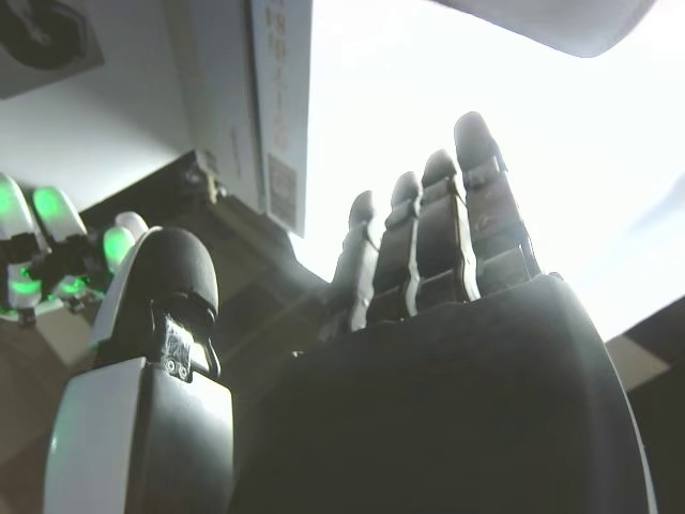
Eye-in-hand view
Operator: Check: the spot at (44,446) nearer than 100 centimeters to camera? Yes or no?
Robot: No
